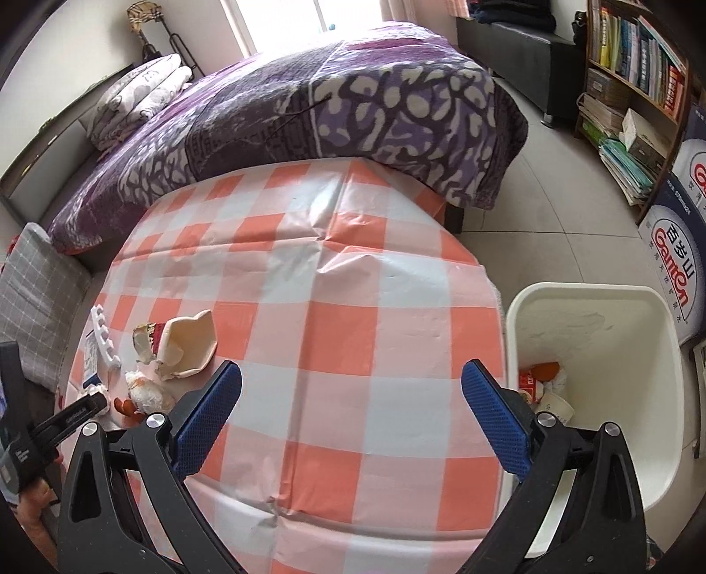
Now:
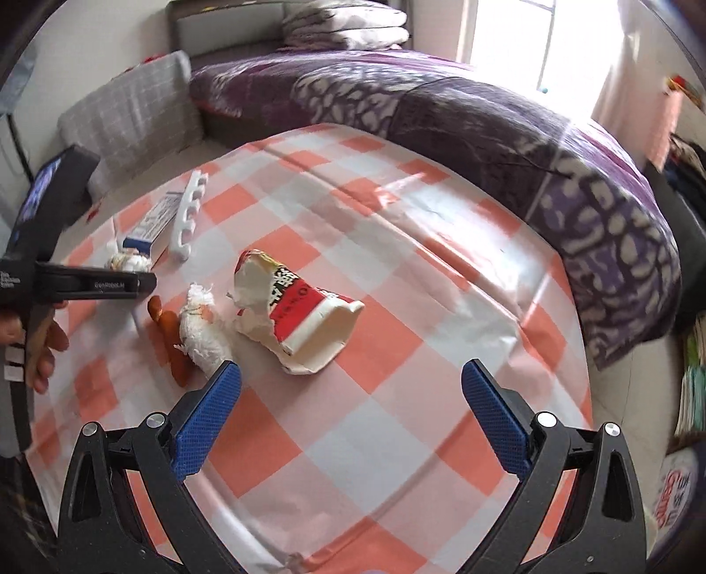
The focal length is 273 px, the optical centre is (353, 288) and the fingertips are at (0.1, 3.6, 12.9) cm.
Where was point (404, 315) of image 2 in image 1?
[240, 296]
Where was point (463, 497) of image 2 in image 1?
[346, 387]
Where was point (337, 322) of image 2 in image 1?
[192, 331]
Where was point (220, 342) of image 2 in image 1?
[152, 391]
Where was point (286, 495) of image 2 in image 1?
[239, 459]
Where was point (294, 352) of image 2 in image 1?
[176, 365]
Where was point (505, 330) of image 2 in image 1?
[309, 252]
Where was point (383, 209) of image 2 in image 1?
[201, 240]
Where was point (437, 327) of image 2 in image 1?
[262, 287]
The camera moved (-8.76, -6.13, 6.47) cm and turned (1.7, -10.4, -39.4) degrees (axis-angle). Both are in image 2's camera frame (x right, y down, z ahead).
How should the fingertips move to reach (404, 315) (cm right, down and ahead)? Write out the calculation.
In image 1: (240, 296)
Lens distortion: too large to triangulate
Depth ≈ 20.0 cm
Right of the camera = (x - centre x) × depth / focal length = (404 - 353) × 20.0 / 273 = 3.7 cm
Down from the camera = (y - centre y) × depth / focal length = (315 - 288) × 20.0 / 273 = 2.0 cm
Offset = (right, down, depth) - fingertips = (3.7, 2.0, 20.0) - (0.1, 3.6, 12.9) = (3.6, -1.6, 7.1) cm
Would the fingertips close on that exact spot? no
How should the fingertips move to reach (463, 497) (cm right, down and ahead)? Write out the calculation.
In image 1: (346, 387)
Lens distortion: too large to triangulate
Depth ≈ 12.2 cm
Right of the camera ≈ 6.9 cm
Down from the camera ≈ 13.1 cm
Offset = (right, down, depth) - fingertips = (6.9, 13.1, 12.2) - (0.1, 3.6, 12.9) = (6.8, 9.5, -0.7) cm
Would the fingertips close on that exact spot? no
